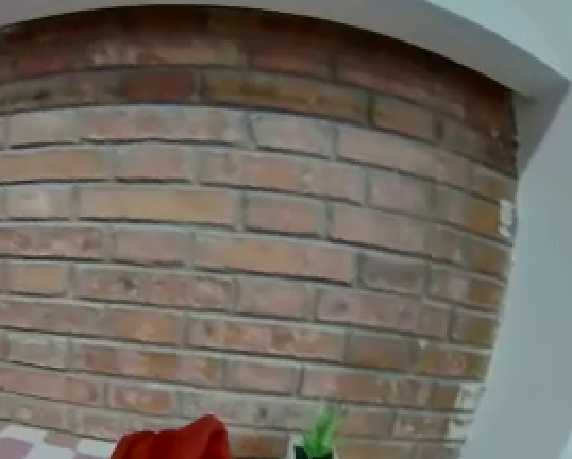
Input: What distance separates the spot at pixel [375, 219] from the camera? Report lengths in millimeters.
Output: 521 millimeters
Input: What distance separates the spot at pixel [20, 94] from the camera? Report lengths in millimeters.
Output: 402 millimeters
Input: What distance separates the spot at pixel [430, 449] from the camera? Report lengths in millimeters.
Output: 525 millimeters
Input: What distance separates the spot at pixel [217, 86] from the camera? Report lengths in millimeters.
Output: 479 millimeters
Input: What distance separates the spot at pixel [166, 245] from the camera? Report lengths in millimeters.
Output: 438 millimeters
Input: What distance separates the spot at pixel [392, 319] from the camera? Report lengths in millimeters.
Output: 516 millimeters
